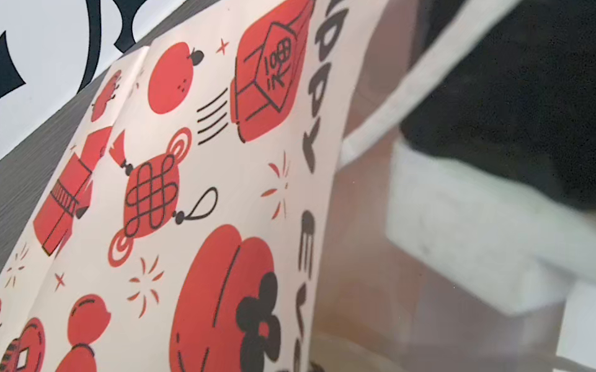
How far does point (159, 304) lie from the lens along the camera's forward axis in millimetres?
145

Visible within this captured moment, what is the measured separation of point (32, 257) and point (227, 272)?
0.146 m

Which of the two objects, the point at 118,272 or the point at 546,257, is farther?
the point at 118,272

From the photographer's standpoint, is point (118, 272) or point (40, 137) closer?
point (118, 272)

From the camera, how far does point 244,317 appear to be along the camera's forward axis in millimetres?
121

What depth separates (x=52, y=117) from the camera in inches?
18.31

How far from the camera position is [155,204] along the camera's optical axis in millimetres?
171

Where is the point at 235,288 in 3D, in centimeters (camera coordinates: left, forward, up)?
(1.9, 12.7, -2.8)

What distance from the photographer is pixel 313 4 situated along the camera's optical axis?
135 millimetres

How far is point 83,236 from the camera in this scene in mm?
196

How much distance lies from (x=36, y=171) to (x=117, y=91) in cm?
28.1

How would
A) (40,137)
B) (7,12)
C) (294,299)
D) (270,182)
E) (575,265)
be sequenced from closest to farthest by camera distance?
(575,265), (294,299), (270,182), (7,12), (40,137)

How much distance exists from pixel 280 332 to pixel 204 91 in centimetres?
10.8

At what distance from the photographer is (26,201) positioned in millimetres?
431

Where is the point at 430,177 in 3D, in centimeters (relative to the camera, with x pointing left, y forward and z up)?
(-2.1, 6.6, 0.1)

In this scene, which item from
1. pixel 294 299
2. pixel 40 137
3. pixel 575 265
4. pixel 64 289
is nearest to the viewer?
pixel 575 265

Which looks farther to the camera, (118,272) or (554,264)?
(118,272)

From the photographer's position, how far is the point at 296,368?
89 mm

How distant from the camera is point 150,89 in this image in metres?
0.208

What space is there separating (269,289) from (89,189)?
0.446ft

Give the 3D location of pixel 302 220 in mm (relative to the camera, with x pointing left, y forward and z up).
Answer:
(-1, 104, -8)

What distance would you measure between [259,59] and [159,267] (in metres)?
0.082

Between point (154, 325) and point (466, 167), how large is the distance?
119 millimetres
